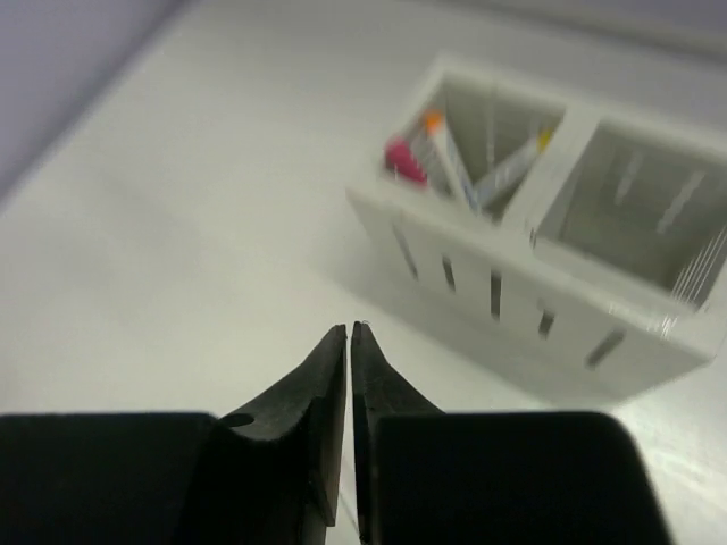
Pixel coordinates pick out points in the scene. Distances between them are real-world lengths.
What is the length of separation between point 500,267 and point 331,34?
429 mm

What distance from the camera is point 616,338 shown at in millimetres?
208

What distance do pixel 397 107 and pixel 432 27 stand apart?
0.389 feet

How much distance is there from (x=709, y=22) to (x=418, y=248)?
36.3 cm

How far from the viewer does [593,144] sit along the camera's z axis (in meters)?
0.238

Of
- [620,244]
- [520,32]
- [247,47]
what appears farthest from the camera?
[247,47]

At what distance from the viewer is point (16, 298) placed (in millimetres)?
469

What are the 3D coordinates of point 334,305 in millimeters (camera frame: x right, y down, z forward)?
(-26, 25, 372)

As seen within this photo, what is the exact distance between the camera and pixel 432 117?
0.265m

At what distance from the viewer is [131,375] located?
392mm

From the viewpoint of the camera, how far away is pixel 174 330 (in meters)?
0.400

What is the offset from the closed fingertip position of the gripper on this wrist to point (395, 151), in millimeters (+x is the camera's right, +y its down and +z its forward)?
(22, -89, 102)

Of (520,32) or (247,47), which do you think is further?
(247,47)

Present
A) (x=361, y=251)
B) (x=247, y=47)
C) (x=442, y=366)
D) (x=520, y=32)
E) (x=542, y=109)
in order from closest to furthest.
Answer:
1. (x=542, y=109)
2. (x=442, y=366)
3. (x=361, y=251)
4. (x=520, y=32)
5. (x=247, y=47)

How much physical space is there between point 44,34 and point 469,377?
58.7cm

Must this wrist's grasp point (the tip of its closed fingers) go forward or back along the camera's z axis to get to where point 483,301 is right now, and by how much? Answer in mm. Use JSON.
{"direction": "forward", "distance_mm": 125}

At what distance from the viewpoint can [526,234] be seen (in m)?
0.218

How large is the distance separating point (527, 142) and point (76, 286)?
0.444m

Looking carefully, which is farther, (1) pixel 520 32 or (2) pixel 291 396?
(1) pixel 520 32

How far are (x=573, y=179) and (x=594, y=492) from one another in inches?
9.46

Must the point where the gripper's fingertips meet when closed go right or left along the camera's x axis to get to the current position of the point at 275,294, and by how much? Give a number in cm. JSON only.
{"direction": "left", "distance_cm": 7.3}

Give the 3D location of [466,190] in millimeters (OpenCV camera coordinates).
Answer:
(58, -49, 258)

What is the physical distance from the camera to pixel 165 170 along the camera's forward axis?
494 mm

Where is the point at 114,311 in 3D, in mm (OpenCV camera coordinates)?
(-242, 34, 428)

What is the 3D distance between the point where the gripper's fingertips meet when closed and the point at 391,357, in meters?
0.199

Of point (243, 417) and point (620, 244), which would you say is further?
point (620, 244)

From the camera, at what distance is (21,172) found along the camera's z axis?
54.6 cm
